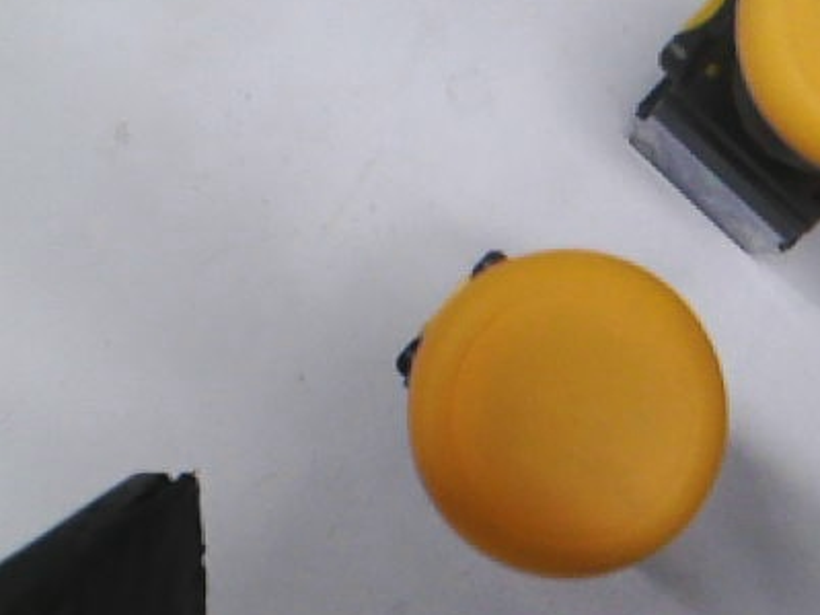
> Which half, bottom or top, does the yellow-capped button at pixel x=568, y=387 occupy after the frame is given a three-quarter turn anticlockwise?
bottom
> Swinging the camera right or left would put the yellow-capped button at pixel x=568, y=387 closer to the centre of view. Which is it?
right
